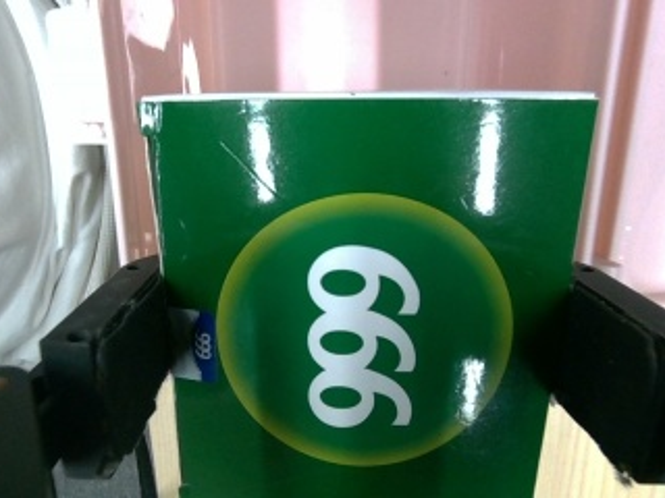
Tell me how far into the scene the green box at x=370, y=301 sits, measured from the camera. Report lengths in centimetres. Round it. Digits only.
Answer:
8
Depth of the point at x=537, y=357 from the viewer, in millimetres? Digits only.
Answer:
84
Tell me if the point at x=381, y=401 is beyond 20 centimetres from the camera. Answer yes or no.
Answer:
No
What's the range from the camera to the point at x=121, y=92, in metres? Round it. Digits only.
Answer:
0.14
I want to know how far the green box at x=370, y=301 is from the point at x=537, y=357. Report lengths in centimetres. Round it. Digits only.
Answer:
3
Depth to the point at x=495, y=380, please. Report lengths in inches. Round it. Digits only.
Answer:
3
